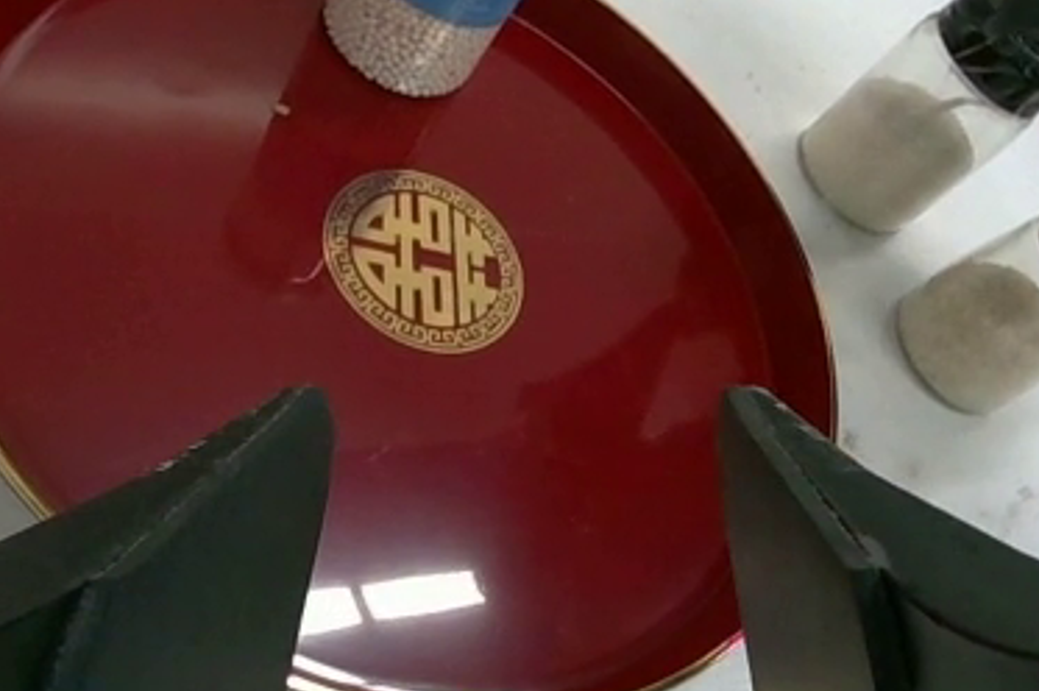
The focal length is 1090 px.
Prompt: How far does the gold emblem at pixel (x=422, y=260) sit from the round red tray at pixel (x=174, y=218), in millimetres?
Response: About 78 millimetres

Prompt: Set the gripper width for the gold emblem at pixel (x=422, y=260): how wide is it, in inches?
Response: About 2.7 inches

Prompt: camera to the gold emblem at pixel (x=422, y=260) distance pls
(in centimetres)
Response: About 35.3 centimetres

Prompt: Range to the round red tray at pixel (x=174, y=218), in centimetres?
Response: About 31.5 centimetres

